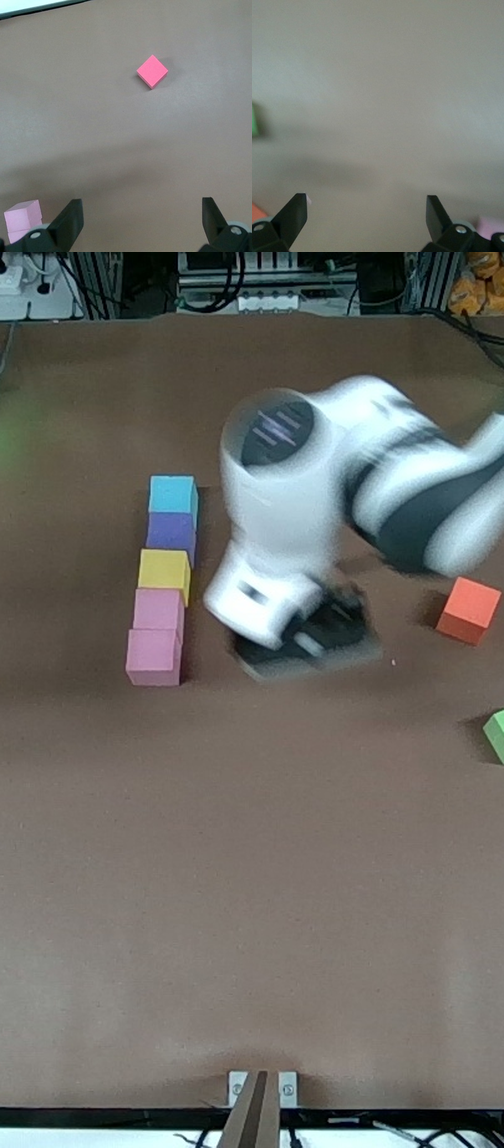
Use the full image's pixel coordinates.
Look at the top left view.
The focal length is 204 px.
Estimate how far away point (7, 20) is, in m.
0.57
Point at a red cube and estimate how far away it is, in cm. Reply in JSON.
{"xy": [153, 71], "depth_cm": 52.3}
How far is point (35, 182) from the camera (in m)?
0.61
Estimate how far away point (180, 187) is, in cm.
60.9
